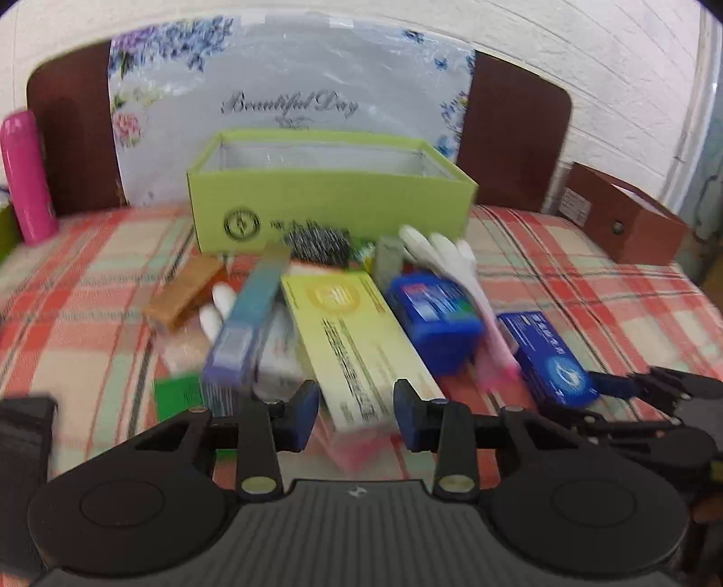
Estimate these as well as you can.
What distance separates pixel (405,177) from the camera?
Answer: 27.5 cm.
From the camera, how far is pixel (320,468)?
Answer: 17.1 cm.
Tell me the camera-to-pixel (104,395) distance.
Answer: 17.5 cm.
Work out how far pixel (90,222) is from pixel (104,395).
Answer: 28.9 cm.
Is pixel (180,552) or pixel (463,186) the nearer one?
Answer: Pixel (180,552).
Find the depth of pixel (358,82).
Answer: 33.7 cm.
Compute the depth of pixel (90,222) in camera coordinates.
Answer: 32.7 cm.
